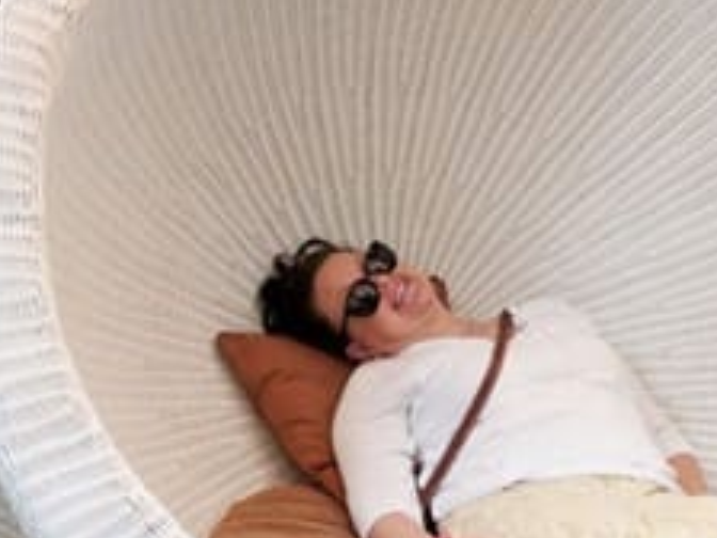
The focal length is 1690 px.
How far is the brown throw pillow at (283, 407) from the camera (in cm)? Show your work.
Edge pixels: (236, 330), (341, 495)
Actual size ≈ 24.5 cm
Apparent size = √((341 - 236)² + (495 - 330)²) = 196 px
Distance = focal length × actual size / apparent size = 1690 × 24.5 / 196 = 211.2 cm
